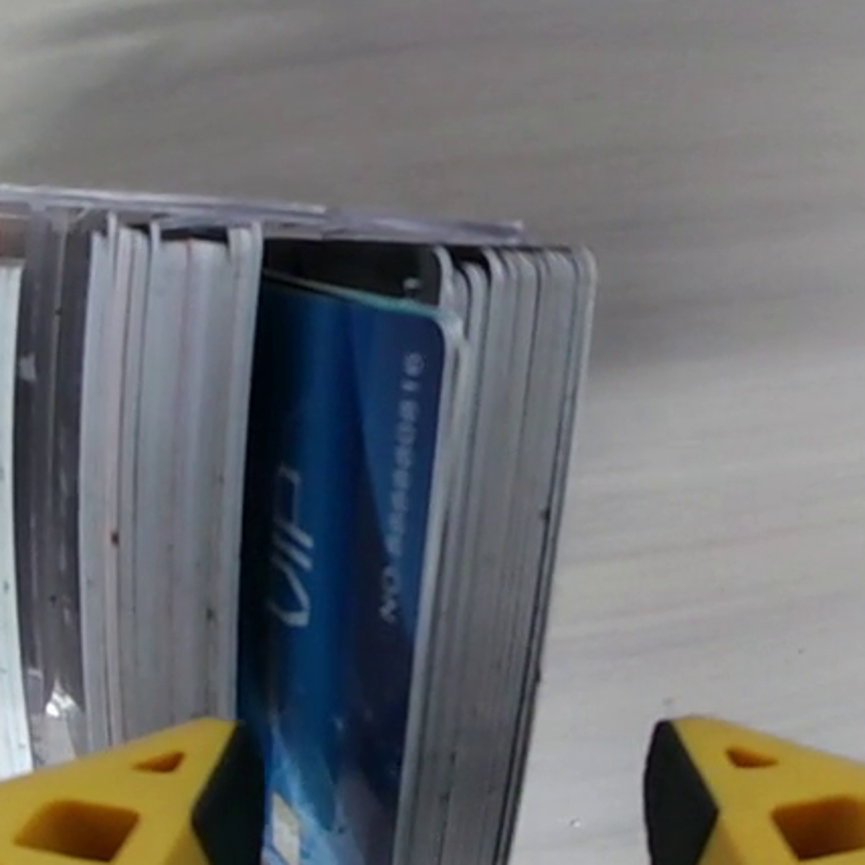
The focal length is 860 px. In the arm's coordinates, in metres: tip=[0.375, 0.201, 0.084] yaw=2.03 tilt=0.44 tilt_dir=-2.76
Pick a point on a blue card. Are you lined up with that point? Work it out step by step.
Blue card: pixel (346, 566)
Where the gripper would land: (488, 765)
Gap right in the image ≈ -0.015 m
Gap up in the image ≈ 0.024 m
Image right, in the arm's axes = (cos(yaw), sin(yaw)) = (cos(2.03), sin(2.03)) = (-0.443, 0.896)
Image up, in the arm's axes = (-sin(yaw), cos(yaw)) = (-0.896, -0.443)
Move = gap right × image right + gap up × image up = -0.015 × (-0.443, 0.896) + 0.024 × (-0.896, -0.443) = (-0.015, -0.024) m
Target = tip + move = (0.375, 0.201) + (-0.015, -0.024) = (0.360, 0.177) m
Distance to move = √((-0.015)² + (-0.024)²) = 0.028 m
Lined up (within 0.02 m)? 0.028 ≥ 0.02, so no
